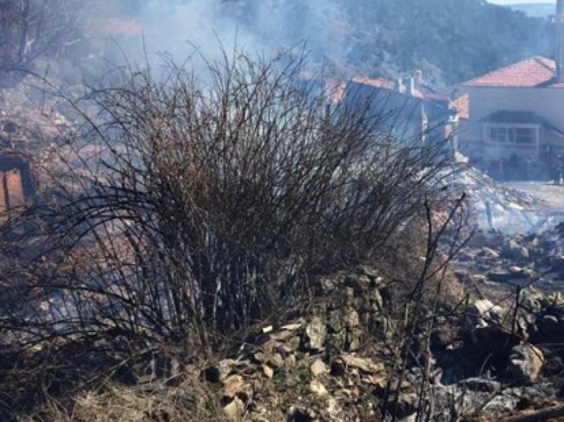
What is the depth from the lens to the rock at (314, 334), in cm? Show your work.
Edges: (314, 316), (314, 352)
Physical size across the line of sight ≈ 31.5 cm
Apparent size = 352 - 316 = 36 px
Focal length ≈ 710 px
Distance from the camera = focal length * physical size / apparent size = 710 * 31.5 / 36 = 621.2 cm
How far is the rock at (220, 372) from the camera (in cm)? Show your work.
Edges: (204, 376), (233, 364)
Physical size across the line of sight ≈ 22.8 cm
Apparent size = sqrt((233 - 204)^2 + (376 - 364)^2) = 31 px
Distance from the camera = focal length * physical size / apparent size = 710 * 22.8 / 31 = 522.2 cm
